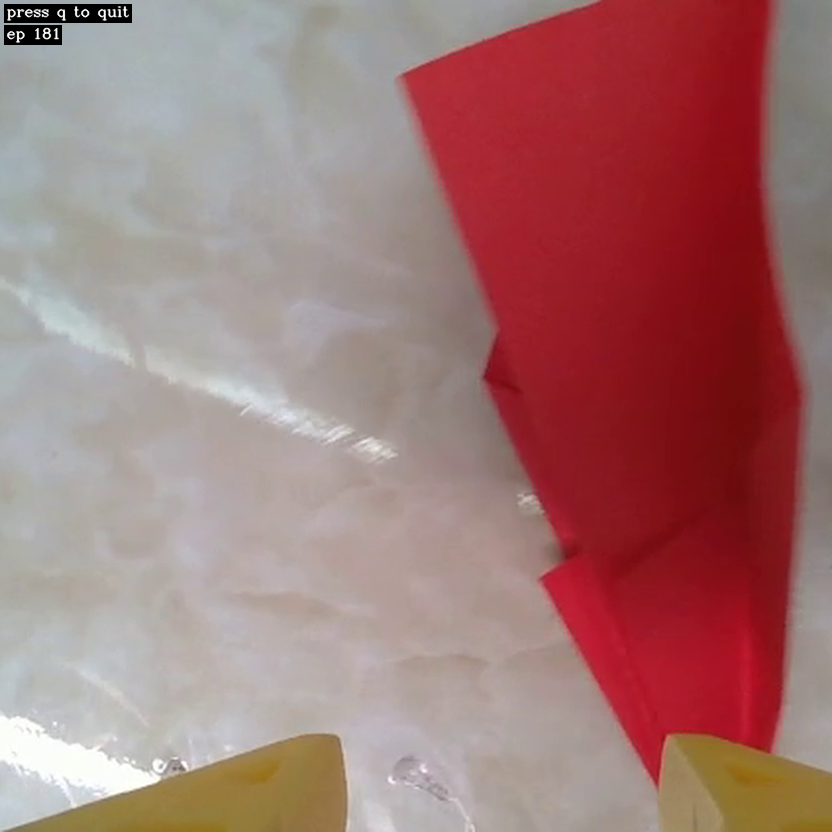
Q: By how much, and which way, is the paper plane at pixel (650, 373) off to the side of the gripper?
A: Right: 3 cm
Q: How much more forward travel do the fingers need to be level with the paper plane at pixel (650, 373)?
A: About 10 cm
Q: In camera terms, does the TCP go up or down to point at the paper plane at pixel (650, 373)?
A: Up
